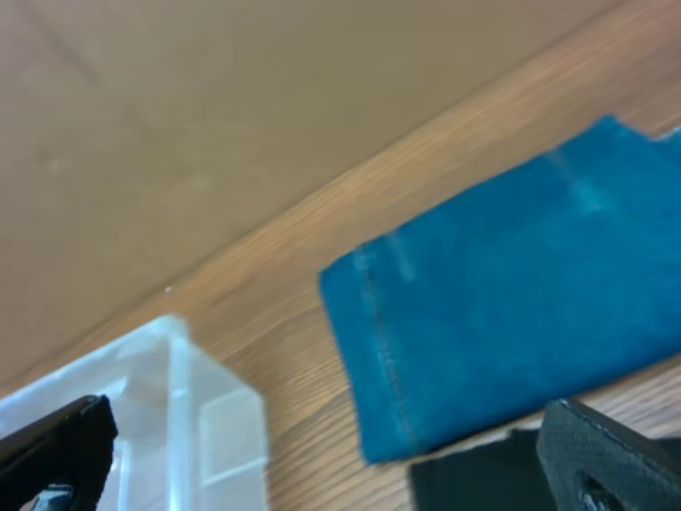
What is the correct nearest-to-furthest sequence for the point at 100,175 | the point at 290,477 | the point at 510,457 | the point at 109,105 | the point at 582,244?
the point at 510,457
the point at 582,244
the point at 290,477
the point at 109,105
the point at 100,175

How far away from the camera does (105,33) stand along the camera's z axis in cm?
40.2

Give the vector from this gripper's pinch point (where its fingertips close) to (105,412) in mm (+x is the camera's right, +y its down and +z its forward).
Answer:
(-45, -2, -2)

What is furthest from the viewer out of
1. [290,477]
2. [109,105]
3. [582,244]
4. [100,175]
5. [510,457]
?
[100,175]

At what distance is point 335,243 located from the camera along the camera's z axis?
0.511 meters

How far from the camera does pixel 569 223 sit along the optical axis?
330 millimetres

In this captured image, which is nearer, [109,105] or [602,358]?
[602,358]

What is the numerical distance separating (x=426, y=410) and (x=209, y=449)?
227 mm

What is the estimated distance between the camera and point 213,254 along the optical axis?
60.1 cm

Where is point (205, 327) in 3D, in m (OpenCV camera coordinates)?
(-0.159, 0.084, 0.536)

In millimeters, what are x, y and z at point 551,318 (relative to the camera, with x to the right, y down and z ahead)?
(143, 43, 316)

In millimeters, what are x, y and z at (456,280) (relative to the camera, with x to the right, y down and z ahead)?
(90, 19, 361)

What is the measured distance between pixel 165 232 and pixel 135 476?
27.4 cm

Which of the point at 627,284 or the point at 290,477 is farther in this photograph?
the point at 290,477

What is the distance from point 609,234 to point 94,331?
0.628 metres

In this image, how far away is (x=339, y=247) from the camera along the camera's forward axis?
0.504 metres

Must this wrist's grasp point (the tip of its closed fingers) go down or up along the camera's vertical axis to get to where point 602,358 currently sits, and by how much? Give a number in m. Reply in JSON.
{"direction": "down", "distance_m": 0.032}

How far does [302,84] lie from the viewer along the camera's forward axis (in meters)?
0.484

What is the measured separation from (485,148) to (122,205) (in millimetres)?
408

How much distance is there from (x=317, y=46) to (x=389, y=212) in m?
0.185

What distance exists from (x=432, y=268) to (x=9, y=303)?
1.756ft

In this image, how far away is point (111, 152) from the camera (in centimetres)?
47.7

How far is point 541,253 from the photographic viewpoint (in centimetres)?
33.4

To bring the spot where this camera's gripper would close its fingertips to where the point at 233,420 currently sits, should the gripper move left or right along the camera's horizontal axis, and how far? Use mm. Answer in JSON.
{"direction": "left", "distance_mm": 100}

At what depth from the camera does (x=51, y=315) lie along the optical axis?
1.977 feet

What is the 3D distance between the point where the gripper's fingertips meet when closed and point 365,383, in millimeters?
281

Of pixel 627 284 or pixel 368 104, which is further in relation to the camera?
pixel 368 104
